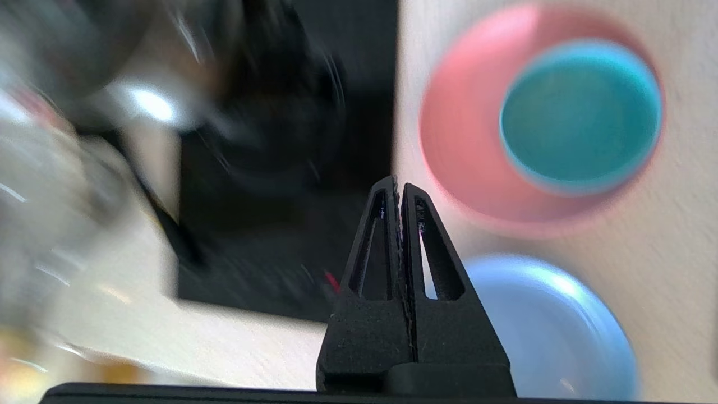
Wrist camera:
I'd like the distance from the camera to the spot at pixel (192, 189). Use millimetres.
approx. 485 mm
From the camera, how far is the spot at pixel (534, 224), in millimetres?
approx. 325 mm
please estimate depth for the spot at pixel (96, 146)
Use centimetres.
approx. 55 cm
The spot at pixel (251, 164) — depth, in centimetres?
approx. 45 cm
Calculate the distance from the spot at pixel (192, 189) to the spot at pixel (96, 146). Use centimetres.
approx. 20 cm
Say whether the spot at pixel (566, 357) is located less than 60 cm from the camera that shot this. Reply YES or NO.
YES
